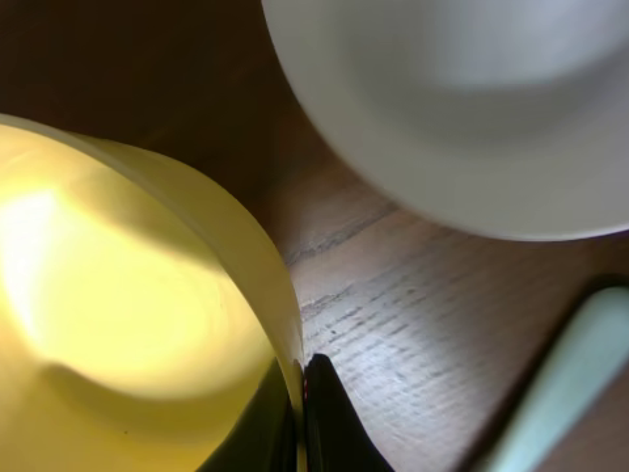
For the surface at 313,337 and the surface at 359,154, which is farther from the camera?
surface at 313,337

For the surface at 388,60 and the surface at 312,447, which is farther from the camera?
surface at 388,60

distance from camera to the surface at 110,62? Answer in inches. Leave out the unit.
5.2

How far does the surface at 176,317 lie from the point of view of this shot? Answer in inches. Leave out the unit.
5.1

